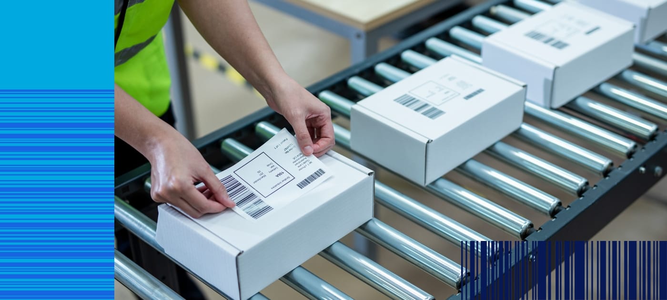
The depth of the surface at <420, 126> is 185 cm.
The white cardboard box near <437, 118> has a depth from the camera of 187 cm.
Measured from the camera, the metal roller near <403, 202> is 181 cm away.
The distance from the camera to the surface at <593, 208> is 179 cm.
